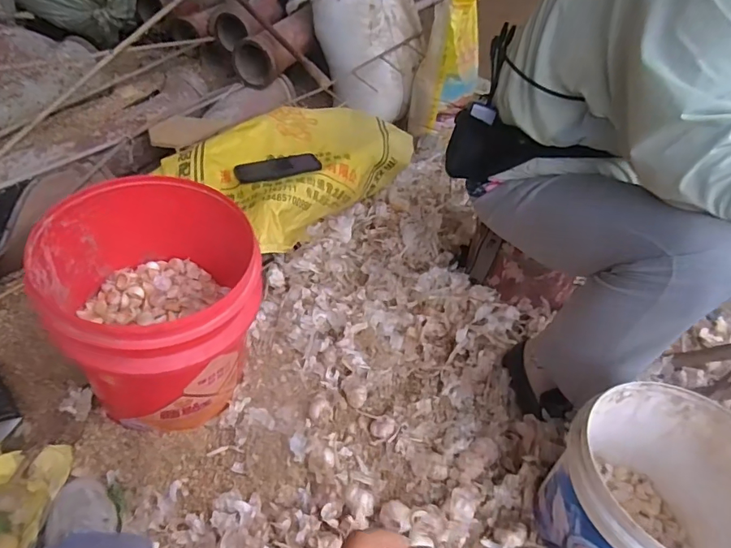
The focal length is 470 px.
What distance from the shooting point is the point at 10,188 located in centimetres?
104.1

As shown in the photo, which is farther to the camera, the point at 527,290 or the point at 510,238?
the point at 527,290

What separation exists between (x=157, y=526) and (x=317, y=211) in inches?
25.07

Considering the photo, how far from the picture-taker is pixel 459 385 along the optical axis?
92.7cm

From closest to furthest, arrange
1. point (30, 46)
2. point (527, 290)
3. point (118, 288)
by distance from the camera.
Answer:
point (118, 288) → point (527, 290) → point (30, 46)

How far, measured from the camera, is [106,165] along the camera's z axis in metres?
1.168

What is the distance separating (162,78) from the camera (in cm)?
164.1

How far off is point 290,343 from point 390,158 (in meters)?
0.487

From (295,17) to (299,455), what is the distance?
168.9 centimetres

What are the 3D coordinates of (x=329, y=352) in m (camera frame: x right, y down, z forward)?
(-0.073, 0.158, 0.932)

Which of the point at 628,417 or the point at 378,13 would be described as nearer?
the point at 628,417

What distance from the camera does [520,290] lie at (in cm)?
105.4

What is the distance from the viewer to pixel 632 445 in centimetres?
78.8

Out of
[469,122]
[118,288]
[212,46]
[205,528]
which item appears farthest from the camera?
[212,46]

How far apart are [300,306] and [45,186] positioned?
656mm

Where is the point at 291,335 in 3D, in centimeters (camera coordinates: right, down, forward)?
(-15.5, 12.9, 96.6)

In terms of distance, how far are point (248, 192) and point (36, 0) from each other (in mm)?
1149

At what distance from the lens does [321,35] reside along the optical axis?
1635 mm

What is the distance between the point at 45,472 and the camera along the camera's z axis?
70.2 cm

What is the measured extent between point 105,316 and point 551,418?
80.2cm

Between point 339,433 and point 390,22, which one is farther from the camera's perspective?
point 390,22

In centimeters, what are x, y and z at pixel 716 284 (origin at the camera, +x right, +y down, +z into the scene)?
(43.9, 1.5, 61.3)

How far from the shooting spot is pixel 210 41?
1775mm
